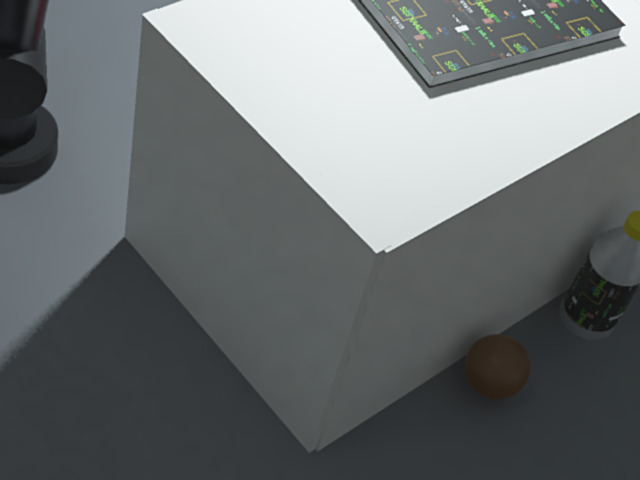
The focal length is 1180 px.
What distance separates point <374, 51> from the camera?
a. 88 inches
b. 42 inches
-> b. 42 inches
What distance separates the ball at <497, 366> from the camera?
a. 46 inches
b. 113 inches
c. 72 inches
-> a. 46 inches
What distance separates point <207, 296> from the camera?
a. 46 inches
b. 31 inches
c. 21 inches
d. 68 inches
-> a. 46 inches
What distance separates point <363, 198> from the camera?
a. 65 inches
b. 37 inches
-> b. 37 inches
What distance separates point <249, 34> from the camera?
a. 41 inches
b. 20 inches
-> a. 41 inches
